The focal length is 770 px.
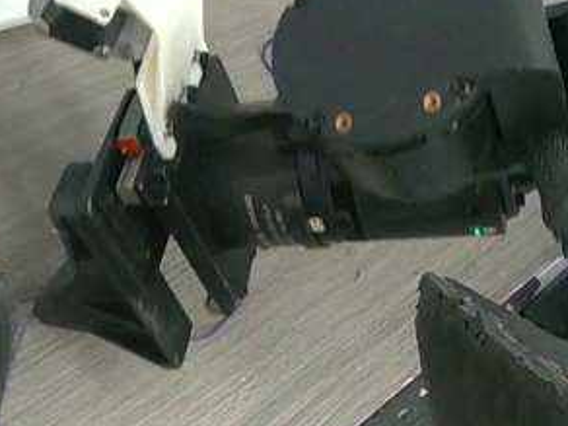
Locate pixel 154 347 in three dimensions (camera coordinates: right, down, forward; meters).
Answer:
(-0.055, 0.056, 0.320)

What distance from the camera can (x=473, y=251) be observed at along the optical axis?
0.516 meters

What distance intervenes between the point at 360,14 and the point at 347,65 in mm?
14

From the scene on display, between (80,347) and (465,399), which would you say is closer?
(465,399)

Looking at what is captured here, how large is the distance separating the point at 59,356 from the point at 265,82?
210 mm

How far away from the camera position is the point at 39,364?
35.1 cm

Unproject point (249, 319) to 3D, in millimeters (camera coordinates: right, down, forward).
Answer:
(-19, 58, 415)

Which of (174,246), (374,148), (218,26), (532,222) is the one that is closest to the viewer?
(374,148)

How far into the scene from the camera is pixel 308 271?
44.3 centimetres

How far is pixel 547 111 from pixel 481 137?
1.8cm

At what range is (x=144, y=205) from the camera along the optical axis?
0.870ft

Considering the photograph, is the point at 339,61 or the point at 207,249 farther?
the point at 207,249

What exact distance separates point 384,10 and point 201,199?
110 millimetres

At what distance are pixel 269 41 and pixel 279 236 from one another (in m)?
0.243

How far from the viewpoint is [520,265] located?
0.535m

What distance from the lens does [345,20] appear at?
0.198m

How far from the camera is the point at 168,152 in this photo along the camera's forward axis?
0.262m

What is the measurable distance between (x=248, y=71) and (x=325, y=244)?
0.215 meters

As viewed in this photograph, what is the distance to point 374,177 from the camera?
21.1cm

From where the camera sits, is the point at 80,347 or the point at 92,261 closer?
the point at 92,261

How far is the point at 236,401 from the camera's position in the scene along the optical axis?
1.299 feet

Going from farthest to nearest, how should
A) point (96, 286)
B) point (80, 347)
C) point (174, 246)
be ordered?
1. point (174, 246)
2. point (80, 347)
3. point (96, 286)

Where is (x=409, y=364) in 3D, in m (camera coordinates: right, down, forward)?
(0.074, 0.090, 0.460)
